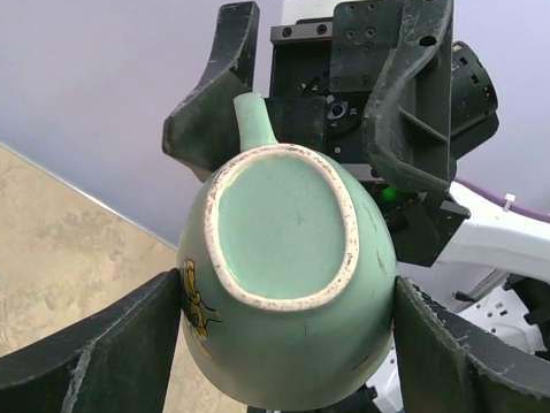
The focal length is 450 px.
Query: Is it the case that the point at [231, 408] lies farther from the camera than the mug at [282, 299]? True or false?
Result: true
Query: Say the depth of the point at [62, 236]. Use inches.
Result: 23.9 inches
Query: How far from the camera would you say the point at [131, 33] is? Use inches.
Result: 25.0 inches
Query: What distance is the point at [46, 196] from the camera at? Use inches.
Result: 25.3 inches
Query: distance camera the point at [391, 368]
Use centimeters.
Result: 49.5 centimeters
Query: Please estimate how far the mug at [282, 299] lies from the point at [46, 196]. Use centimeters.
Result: 61.7 centimeters
